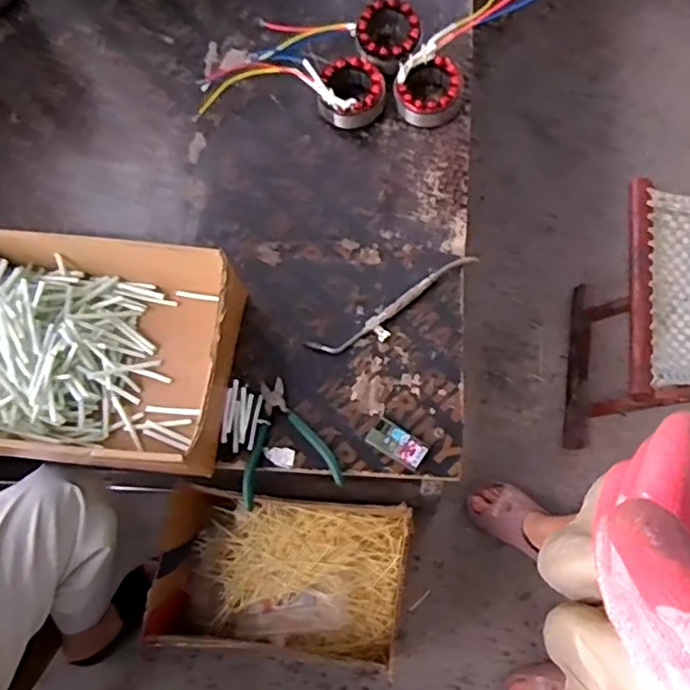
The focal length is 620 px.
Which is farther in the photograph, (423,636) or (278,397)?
(423,636)

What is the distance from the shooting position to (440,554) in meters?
1.16

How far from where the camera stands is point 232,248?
2.680ft

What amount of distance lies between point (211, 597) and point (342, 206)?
663 millimetres

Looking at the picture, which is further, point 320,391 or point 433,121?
point 433,121

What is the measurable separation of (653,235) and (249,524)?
0.80 m

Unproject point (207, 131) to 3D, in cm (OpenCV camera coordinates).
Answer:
(-17.5, -27.1, 88.9)

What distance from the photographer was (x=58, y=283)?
773 mm

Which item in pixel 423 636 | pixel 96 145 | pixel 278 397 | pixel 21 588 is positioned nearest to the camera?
pixel 278 397

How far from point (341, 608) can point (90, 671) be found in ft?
1.82

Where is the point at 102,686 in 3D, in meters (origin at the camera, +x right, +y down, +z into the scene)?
(-0.470, 0.667, 1.148)

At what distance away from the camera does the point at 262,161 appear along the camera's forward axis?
0.86 metres

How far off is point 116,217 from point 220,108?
202 millimetres

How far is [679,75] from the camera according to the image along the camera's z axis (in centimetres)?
150.4

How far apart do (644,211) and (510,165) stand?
0.57 metres

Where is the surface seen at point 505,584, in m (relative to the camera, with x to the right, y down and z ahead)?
(0.325, 0.484, 1.158)

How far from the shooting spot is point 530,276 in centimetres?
136.1

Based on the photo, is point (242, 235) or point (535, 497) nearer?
point (242, 235)

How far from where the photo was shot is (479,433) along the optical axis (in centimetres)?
123.4

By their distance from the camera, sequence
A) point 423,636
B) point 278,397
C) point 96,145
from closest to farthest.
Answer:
point 278,397
point 96,145
point 423,636

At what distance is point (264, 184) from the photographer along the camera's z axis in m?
0.85

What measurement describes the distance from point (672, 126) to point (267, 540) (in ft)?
4.23

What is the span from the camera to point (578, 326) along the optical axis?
4.216 ft
